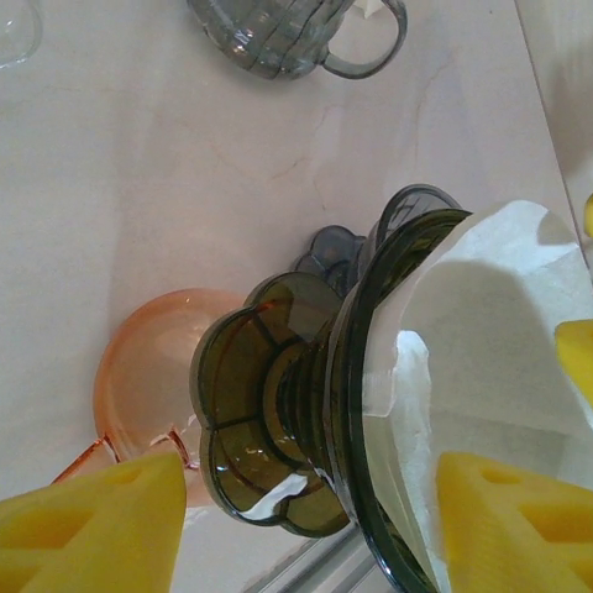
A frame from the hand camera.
(1) If both were the same real size, which would look smaller in the photo: the white paper coffee filter at [488, 334] or the pink cup at [148, 371]?
Solution: The pink cup.
(2) After a vertical flip (top swapped with bottom), which half of the image would the pink cup at [148, 371] be in, right or left?
Solution: Left.
(3) For a time-of-flight sensor at the lens, would the pink cup at [148, 371] or the white paper coffee filter at [488, 334] return its echo later? Answer the pink cup at [148, 371] or the white paper coffee filter at [488, 334].
Solution: The pink cup.
(4) Suppose the camera faces due south. Is the pink cup at [148, 371] on the east or west side of the white paper coffee filter at [488, 334]?
Solution: East.
(5) If the white paper coffee filter at [488, 334] were pushed farther away from the gripper in the camera view, which side of the gripper would it end up on, left or right?
Solution: Right.
